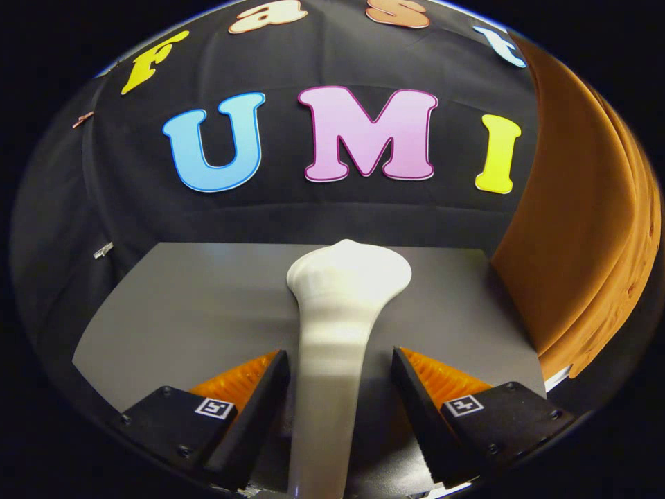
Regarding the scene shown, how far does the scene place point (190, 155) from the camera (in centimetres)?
51.6

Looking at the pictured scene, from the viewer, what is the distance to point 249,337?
17.7 cm

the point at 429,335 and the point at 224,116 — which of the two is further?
the point at 224,116

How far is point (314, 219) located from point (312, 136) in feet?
0.863

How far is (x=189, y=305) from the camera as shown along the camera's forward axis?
208mm

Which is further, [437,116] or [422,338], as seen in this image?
[437,116]

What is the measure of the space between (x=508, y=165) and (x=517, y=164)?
37 millimetres

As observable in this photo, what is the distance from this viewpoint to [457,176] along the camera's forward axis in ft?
1.719

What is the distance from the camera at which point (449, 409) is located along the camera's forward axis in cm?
5.6

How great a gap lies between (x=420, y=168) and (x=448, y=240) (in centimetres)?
28.4

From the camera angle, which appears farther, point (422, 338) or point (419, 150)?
point (419, 150)

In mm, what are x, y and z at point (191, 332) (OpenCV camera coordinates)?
(-141, 91, 179)

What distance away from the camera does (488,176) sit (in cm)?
50.5

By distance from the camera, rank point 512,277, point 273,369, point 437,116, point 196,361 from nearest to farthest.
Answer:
point 273,369 < point 196,361 < point 512,277 < point 437,116

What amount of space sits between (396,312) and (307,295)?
0.082m

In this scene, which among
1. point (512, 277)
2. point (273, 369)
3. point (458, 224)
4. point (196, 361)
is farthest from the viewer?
point (458, 224)

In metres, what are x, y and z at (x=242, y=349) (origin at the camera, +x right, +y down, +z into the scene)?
(-0.079, 0.097, 0.166)

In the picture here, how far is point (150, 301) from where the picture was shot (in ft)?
0.692

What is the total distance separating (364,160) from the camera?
0.521 m

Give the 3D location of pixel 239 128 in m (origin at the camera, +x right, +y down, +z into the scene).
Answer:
(-0.246, -0.365, 0.479)

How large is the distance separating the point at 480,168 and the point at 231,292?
0.665m

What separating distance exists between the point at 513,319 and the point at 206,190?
0.757m

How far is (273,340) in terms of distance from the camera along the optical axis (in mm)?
174
